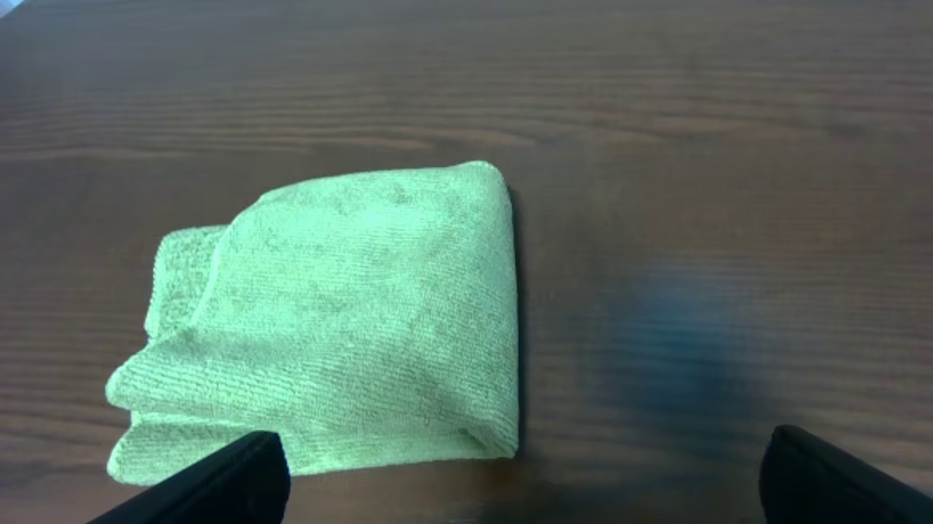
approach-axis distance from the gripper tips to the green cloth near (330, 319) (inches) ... 3.7
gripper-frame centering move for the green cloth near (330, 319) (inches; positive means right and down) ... [-2.7, 1.1]
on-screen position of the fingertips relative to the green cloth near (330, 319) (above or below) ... below
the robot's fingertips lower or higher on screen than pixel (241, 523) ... higher
